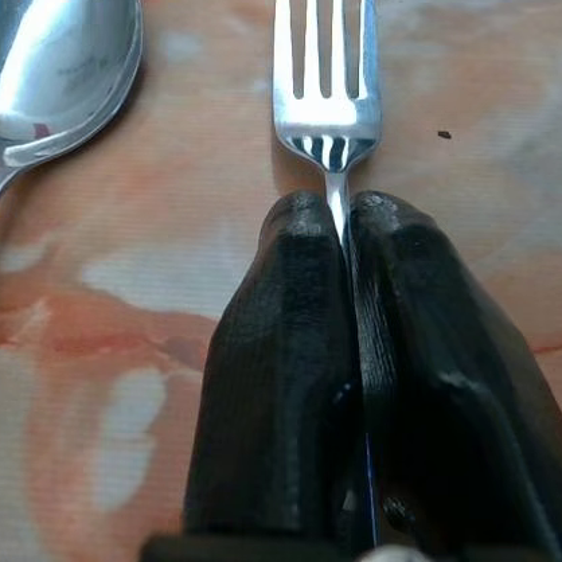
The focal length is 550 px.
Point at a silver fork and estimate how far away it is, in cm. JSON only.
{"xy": [332, 131], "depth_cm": 12.3}
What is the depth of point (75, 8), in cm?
11.8
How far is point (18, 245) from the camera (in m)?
0.109
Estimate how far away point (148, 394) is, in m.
0.093
